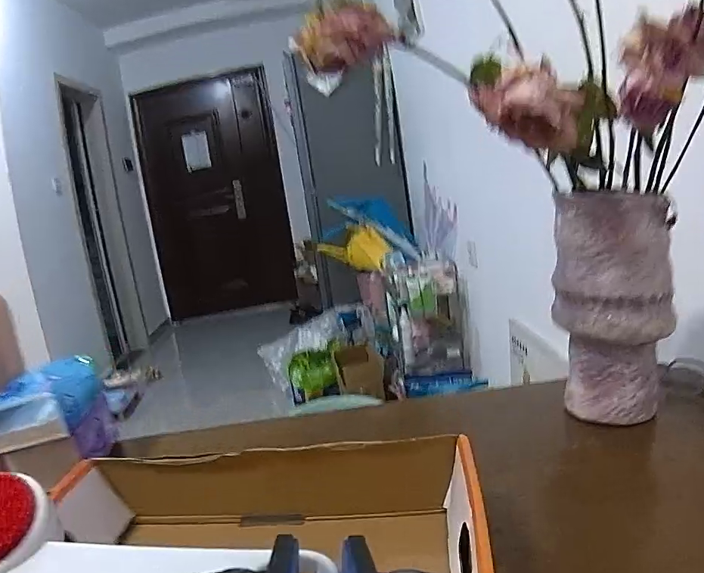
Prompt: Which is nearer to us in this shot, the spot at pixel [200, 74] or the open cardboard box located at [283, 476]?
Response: the open cardboard box located at [283, 476]

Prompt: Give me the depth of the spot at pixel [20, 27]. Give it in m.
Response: about 2.64 metres

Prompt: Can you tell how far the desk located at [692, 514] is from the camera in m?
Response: about 0.37 metres

